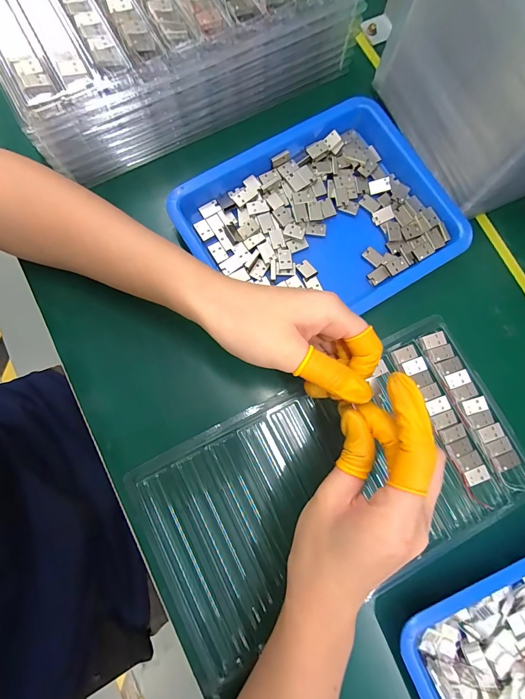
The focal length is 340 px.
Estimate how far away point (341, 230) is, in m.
0.281
